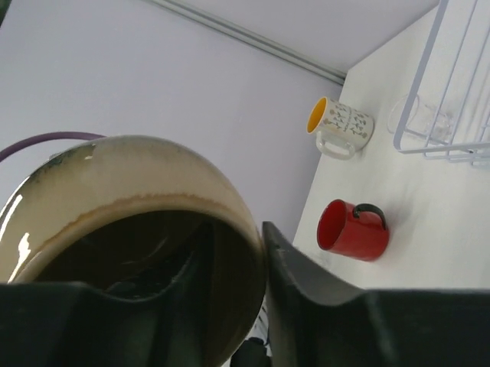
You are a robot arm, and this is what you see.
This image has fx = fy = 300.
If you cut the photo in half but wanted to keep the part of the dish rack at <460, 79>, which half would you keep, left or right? right
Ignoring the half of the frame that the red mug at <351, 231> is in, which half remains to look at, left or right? left
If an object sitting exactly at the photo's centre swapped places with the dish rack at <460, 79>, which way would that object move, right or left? right
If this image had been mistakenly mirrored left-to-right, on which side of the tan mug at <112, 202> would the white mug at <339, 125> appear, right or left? left
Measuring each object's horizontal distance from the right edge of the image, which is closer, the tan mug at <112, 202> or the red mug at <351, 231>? the red mug
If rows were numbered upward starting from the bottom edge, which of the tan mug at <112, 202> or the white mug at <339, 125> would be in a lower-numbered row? the tan mug
